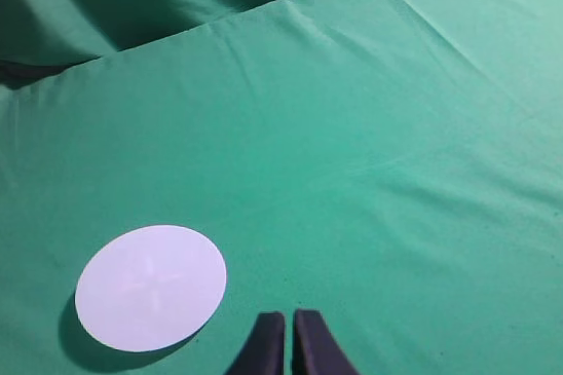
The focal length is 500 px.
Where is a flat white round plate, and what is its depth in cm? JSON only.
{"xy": [151, 287], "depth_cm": 40.6}
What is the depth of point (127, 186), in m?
0.504
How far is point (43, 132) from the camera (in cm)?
59.3
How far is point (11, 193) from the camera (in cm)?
52.9
